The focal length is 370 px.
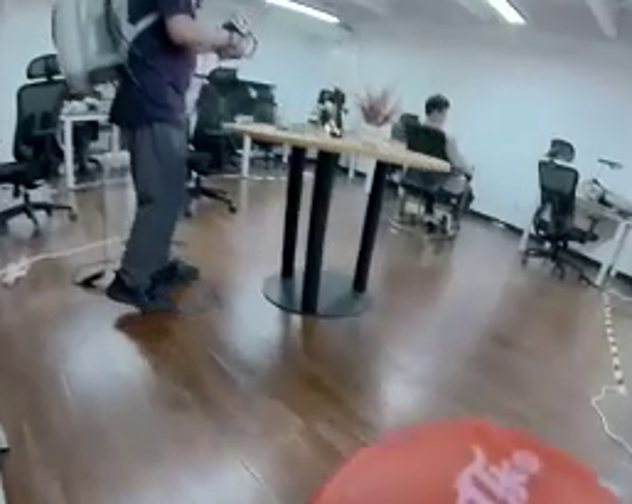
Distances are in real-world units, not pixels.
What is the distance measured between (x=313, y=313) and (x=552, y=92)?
381.3 centimetres

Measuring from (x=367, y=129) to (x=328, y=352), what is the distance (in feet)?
2.90

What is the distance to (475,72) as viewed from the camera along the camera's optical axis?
4216 mm

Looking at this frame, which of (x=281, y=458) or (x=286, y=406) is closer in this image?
(x=281, y=458)

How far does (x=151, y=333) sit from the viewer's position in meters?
1.43

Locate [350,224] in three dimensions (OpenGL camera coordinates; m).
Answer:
(0.280, 0.229, -3.183)

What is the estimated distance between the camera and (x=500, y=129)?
13.345 ft

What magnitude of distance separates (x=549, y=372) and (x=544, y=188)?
2.18 metres

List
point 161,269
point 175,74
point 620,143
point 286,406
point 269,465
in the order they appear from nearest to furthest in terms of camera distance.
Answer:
point 269,465, point 286,406, point 175,74, point 161,269, point 620,143

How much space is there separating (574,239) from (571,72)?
200.2cm

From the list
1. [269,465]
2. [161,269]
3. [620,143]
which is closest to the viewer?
[269,465]

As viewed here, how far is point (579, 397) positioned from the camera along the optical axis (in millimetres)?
1228

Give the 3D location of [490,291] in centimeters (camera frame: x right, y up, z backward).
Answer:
(112.0, -21.8, -224.0)

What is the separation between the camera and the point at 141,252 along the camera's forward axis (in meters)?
1.56

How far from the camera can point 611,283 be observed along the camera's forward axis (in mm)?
3010

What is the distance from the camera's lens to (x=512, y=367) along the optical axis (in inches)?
55.69

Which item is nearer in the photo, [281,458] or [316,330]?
[281,458]

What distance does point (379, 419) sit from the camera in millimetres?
1064

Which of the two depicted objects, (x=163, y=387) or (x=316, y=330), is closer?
(x=163, y=387)

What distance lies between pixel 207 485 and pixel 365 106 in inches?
55.38

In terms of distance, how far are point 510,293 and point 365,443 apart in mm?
1770

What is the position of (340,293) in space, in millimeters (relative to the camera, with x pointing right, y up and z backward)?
(121, -209, -1917)

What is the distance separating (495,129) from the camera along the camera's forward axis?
411.1 centimetres
